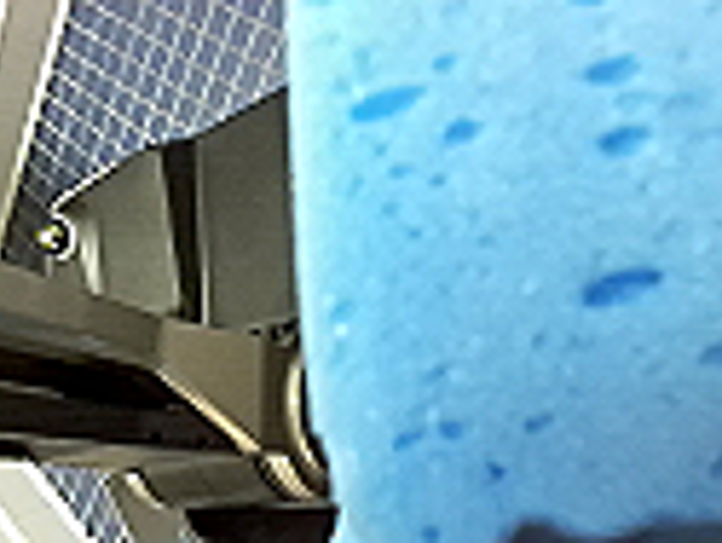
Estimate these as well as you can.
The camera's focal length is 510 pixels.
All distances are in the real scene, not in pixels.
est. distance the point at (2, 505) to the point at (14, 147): 0.73 metres
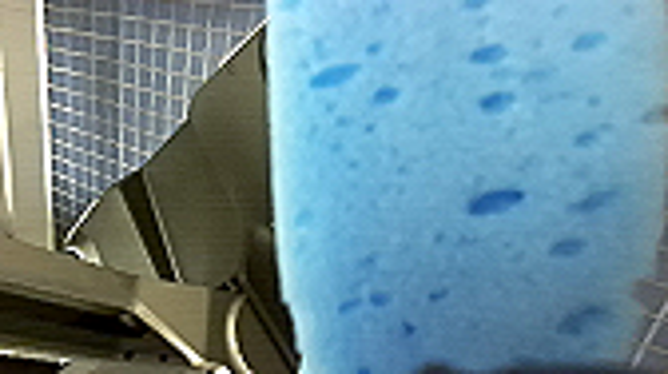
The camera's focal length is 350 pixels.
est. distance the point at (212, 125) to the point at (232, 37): 0.36 metres
